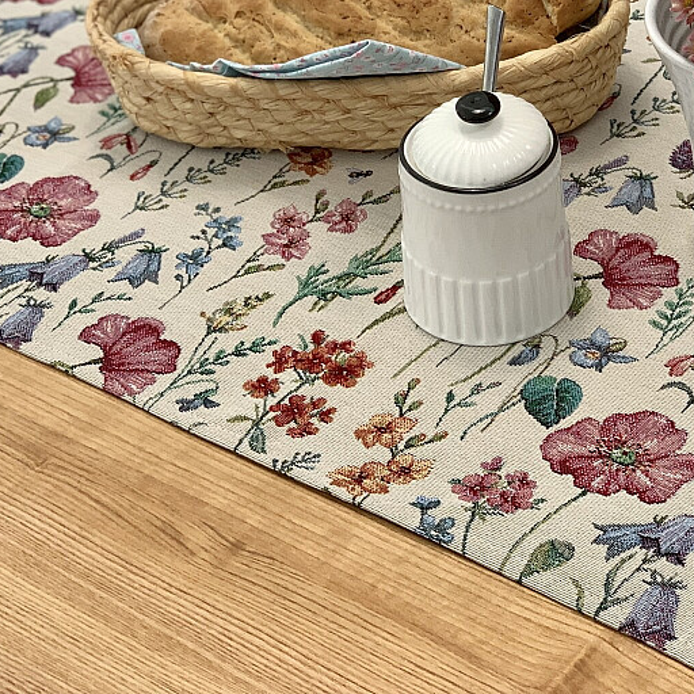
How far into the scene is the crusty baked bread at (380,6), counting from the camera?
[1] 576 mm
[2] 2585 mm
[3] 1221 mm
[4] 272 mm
[3]

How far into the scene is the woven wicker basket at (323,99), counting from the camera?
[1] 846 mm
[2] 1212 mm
[2]

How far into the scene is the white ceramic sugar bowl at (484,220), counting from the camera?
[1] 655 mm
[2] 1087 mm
[2]

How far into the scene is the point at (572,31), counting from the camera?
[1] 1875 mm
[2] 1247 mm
[2]

